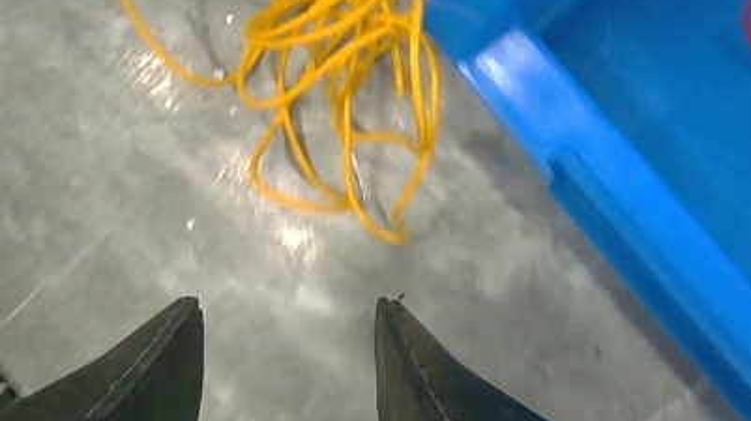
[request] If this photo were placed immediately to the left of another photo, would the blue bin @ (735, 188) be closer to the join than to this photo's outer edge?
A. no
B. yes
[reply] B
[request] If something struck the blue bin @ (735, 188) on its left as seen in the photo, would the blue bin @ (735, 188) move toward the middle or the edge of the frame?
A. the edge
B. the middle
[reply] A
